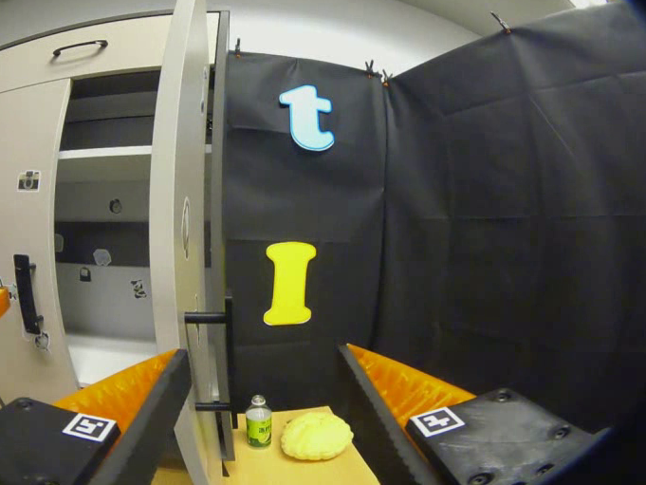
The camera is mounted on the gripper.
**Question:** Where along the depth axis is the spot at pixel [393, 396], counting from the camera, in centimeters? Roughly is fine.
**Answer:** That's 10 centimeters.

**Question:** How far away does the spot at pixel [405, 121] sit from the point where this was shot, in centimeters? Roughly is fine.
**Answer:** About 100 centimeters from the camera.

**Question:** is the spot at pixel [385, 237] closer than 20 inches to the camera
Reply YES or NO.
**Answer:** NO

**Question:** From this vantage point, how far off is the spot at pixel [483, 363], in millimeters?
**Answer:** Roughly 739 millimeters from the viewpoint.

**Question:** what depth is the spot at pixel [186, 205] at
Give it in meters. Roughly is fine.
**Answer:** It's 0.20 meters away.

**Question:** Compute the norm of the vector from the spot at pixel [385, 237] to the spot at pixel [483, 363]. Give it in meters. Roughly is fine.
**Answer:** It's about 0.61 meters.

